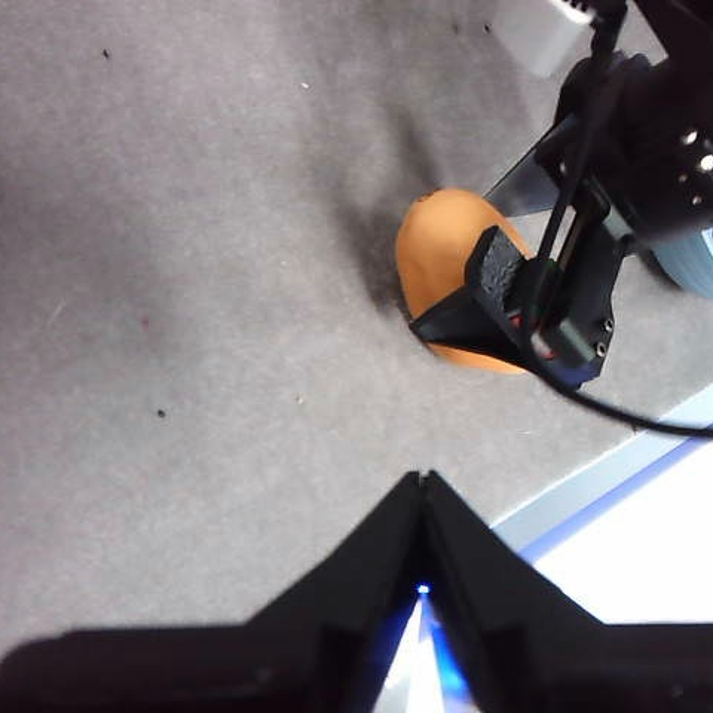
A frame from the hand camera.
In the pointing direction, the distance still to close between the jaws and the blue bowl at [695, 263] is 28.5 cm.
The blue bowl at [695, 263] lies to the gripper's right.
